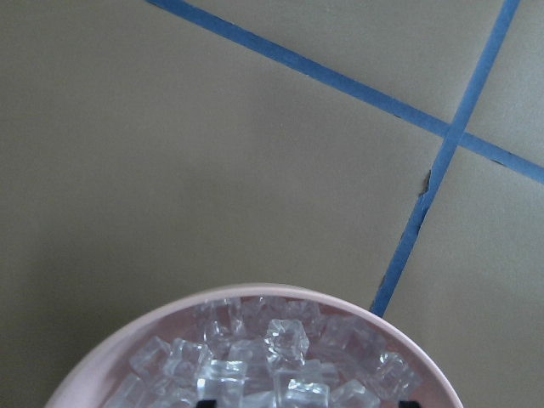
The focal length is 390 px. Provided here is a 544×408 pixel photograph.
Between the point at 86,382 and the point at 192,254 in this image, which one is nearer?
the point at 86,382

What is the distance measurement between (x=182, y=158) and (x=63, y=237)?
0.092 metres

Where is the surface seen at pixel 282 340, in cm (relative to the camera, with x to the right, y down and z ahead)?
(0.5, 7.2, 20.4)

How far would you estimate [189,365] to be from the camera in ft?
0.660

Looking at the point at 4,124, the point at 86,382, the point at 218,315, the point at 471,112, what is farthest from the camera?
the point at 471,112

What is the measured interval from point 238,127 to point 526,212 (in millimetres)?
209

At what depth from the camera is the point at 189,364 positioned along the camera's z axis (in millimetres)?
201

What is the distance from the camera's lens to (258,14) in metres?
0.256

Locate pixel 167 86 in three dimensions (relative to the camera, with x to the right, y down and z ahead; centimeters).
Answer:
(-6.8, -7.5, 25.4)

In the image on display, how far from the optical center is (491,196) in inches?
10.74

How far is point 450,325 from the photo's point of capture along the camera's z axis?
10.84 inches

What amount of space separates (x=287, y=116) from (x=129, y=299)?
16.0 centimetres

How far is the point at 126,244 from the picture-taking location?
10.10 inches

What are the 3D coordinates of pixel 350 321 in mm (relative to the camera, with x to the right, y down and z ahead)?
(39, 60, 200)

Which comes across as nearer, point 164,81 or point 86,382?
point 86,382

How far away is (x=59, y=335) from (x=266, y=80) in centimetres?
21.4

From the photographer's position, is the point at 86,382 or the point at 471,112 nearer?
the point at 86,382

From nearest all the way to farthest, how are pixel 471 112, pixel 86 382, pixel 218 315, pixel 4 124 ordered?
pixel 86 382 → pixel 218 315 → pixel 4 124 → pixel 471 112

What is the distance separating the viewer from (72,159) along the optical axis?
252 mm

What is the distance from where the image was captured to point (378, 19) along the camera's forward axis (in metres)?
0.262

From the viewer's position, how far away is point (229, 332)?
215 millimetres

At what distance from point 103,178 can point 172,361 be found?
124mm

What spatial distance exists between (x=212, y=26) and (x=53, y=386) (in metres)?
0.257
